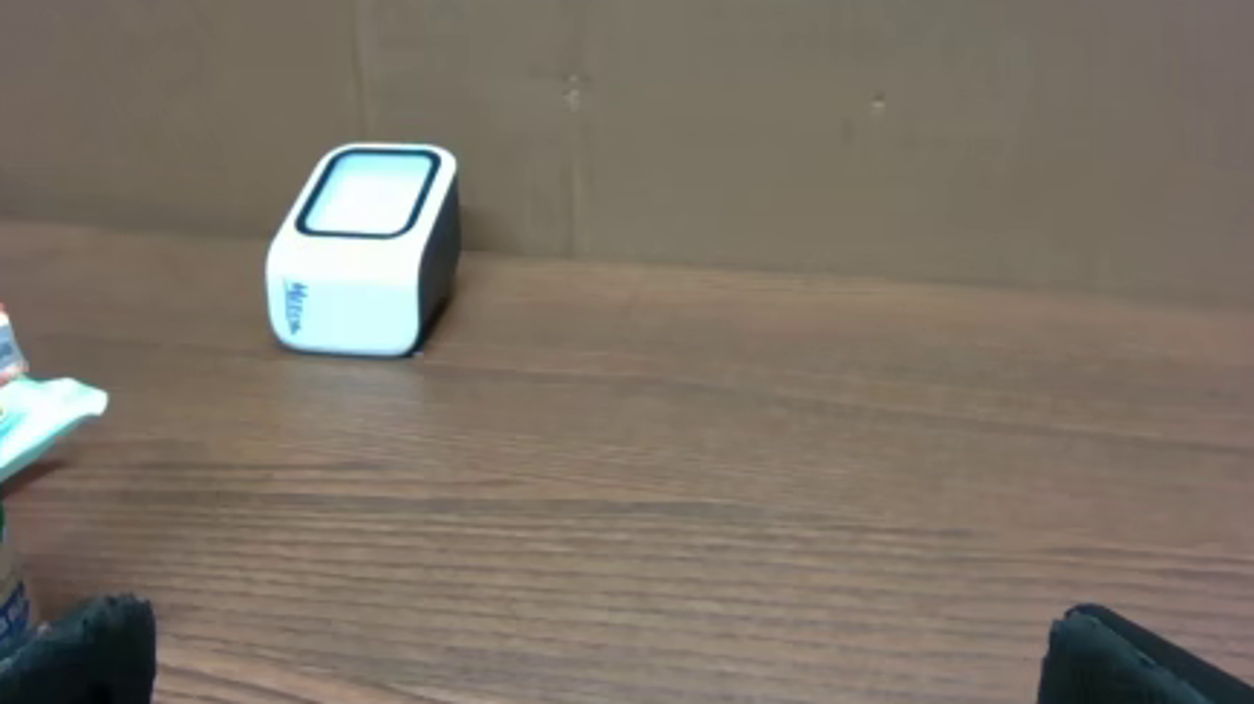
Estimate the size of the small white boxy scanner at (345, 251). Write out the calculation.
Actual span ≈ 11.1 cm
Opposite edges: (269, 251), (459, 251)
Span in the image = 459 − 269 = 190 px
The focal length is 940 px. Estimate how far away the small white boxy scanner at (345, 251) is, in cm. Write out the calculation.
Depth = focal length × actual span ÷ span in the image = 940 × 11.1 ÷ 190 = 54.9 cm
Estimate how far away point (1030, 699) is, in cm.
30.7
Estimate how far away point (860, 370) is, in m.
0.50
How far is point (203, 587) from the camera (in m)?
0.36
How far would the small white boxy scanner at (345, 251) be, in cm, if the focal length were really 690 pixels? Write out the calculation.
Depth = focal length × actual span ÷ span in the image = 690 × 11.1 ÷ 190 = 40.3 cm
